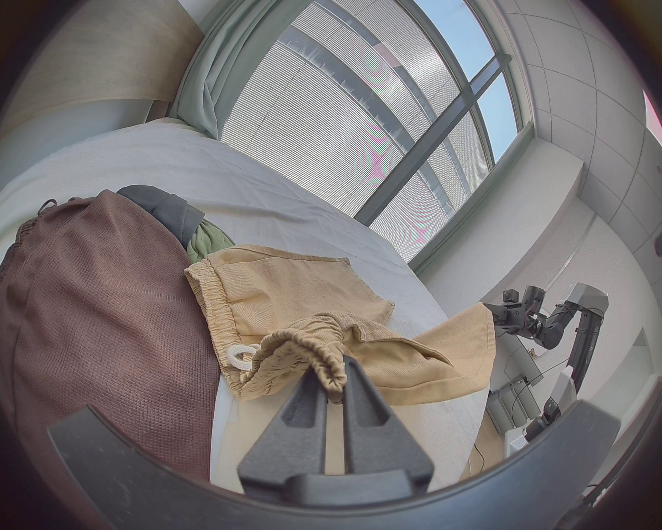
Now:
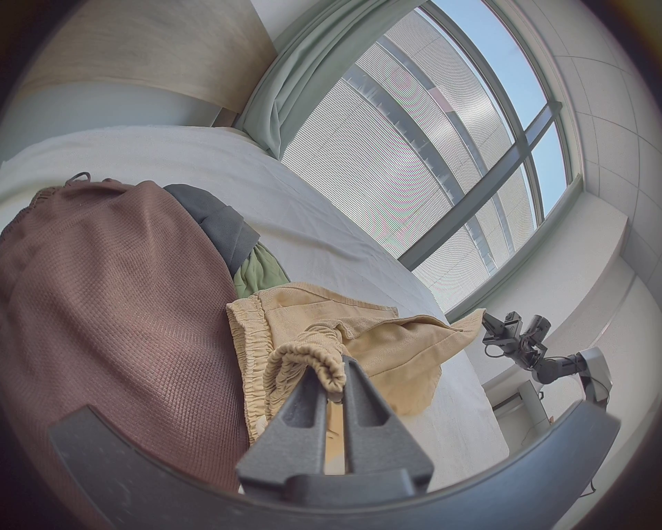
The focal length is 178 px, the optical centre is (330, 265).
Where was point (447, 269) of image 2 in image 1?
[402, 220]
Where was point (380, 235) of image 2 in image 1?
[333, 196]
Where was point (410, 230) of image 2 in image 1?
[361, 187]
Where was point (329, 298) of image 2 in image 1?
[275, 255]
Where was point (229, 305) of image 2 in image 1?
[186, 270]
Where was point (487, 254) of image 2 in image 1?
[443, 198]
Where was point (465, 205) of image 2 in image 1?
[416, 153]
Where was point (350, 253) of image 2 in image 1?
[298, 216]
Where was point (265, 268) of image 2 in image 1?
[211, 237]
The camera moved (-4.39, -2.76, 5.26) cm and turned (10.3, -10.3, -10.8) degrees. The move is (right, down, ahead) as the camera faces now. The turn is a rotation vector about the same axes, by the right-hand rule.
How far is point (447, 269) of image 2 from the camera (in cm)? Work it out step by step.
Match in image 1: (402, 220)
Lens distortion: too large to triangulate
Depth by eye ≈ 149.7 cm
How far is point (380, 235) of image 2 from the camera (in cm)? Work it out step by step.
Match in image 1: (333, 196)
Lens distortion: small
With the camera's turn undone = (333, 196) rotated by (-10.3, 10.3, 10.8) degrees = (374, 234)
Disparity in x = 374 - 380 = -6 px, too small to triangulate
Depth by eye ≈ 136.9 cm
